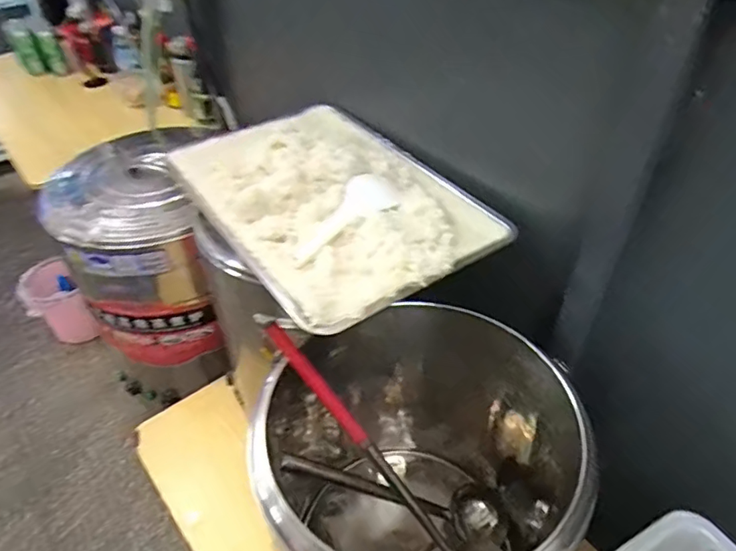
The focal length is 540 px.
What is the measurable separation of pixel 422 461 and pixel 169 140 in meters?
1.19

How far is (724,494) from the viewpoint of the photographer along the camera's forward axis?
849 millimetres

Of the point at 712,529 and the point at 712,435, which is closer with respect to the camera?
the point at 712,529

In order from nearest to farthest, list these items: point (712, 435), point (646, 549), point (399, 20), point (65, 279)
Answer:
point (646, 549)
point (712, 435)
point (399, 20)
point (65, 279)

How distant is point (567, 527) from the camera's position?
2.009ft

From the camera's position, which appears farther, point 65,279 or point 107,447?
point 65,279

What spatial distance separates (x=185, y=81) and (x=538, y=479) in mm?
1658

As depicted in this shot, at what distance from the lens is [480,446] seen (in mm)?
1123

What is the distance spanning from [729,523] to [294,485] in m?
0.74

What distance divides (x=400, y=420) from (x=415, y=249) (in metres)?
0.46

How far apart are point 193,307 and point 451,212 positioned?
2.500ft

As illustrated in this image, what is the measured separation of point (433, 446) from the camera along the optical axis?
1.14 metres

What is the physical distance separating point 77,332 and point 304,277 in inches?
63.00

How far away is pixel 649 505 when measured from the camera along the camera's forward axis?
91.3 cm

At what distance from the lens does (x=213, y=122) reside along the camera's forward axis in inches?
70.49

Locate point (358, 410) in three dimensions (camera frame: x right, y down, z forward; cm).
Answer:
(-2.0, 27.5, 108.9)

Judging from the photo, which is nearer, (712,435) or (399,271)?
(399,271)

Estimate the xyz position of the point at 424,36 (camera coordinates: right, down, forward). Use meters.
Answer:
(0.142, -0.600, 1.346)

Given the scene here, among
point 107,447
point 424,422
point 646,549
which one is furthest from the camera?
point 107,447

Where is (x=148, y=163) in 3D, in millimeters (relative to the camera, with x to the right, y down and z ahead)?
(-578, -295, 1411)

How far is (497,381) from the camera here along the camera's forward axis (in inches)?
43.33

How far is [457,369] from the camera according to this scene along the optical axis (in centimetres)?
109.0

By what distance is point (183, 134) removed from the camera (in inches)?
66.70
